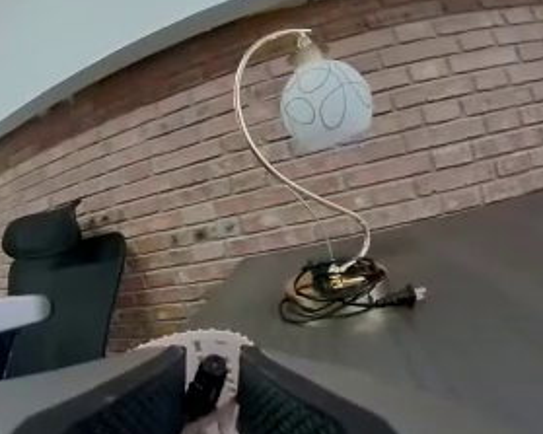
From the camera's viewpoint, the closer of the spot at pixel x=359, y=32 and the spot at pixel x=41, y=150 is the spot at pixel x=359, y=32.
Measured from the camera, the closer of the spot at pixel x=244, y=275 and the spot at pixel x=238, y=199 is the spot at pixel x=244, y=275.
The depth of the spot at pixel x=170, y=285 is 90.1 cm.
The z-distance from the camera to the spot at pixel x=409, y=12 is 71.6 cm.
From the viewpoint of this photo, the spot at pixel x=248, y=14 is 73.3 cm away.
The actual distance between the spot at pixel x=41, y=150 and the spot at pixel x=409, y=12 is close to 137.4 cm.
